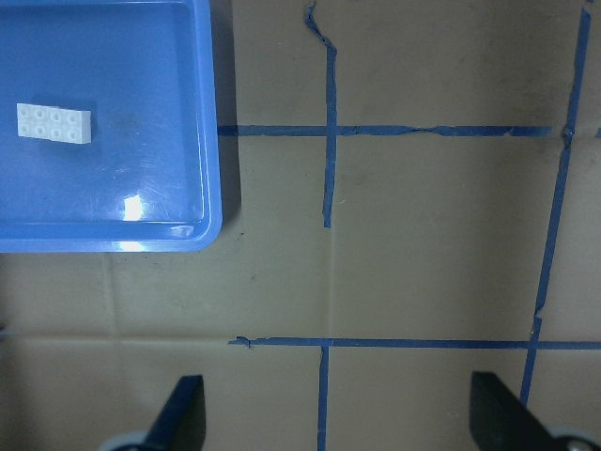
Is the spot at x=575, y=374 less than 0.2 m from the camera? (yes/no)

no

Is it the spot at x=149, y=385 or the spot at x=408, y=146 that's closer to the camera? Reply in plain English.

The spot at x=408, y=146 is closer to the camera.

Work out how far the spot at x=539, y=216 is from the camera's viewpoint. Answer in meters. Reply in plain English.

It's roughly 0.462 m from the lens.

